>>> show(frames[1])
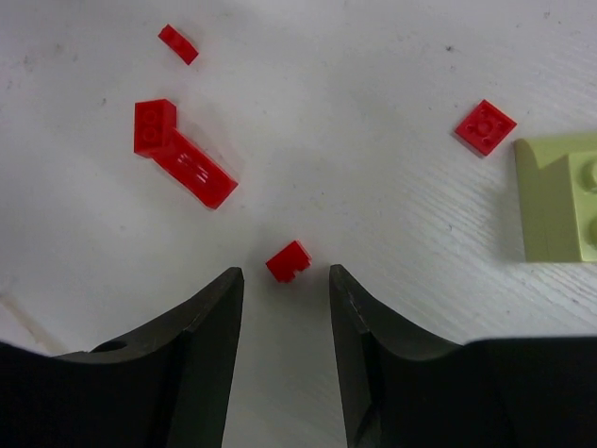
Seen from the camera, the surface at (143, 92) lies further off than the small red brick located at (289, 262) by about 0.028 m.
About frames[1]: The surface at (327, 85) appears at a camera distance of 0.161 m.
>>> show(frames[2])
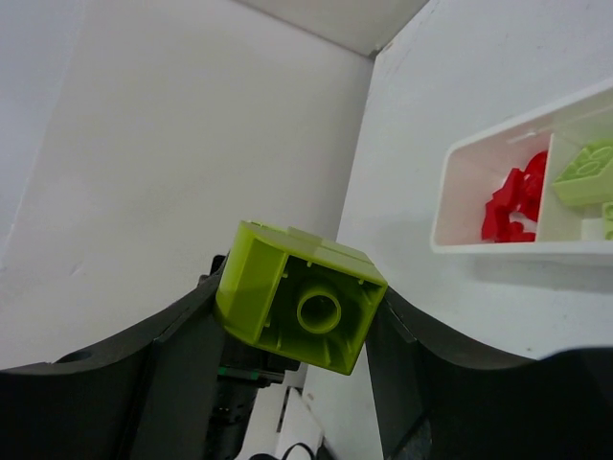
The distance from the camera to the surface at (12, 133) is 0.644 m.
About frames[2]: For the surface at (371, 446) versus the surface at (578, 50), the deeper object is the surface at (371, 446).
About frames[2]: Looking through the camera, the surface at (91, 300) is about 0.664 m away.
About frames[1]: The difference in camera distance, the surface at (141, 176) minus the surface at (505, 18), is 0.027 m.
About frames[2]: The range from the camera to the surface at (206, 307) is 0.114 m.
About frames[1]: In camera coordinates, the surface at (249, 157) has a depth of 0.166 m.
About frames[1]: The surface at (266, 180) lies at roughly 0.163 m from the camera.
